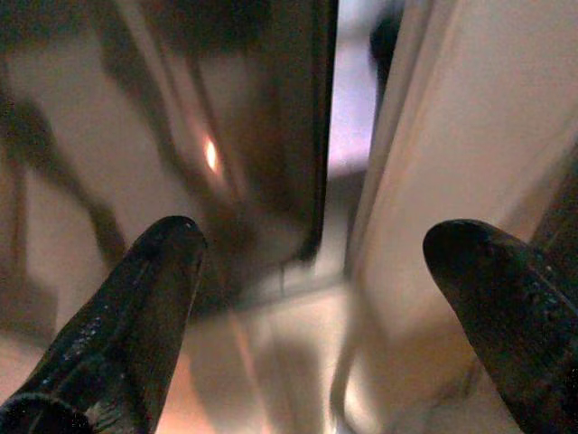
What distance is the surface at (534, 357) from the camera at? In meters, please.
0.066 m
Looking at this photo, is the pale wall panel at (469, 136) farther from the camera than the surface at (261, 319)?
No
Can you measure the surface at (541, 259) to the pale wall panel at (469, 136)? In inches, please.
10.4 in
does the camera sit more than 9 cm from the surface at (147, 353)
No
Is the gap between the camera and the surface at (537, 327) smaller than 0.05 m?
No
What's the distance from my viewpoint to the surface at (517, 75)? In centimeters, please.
24.1 cm
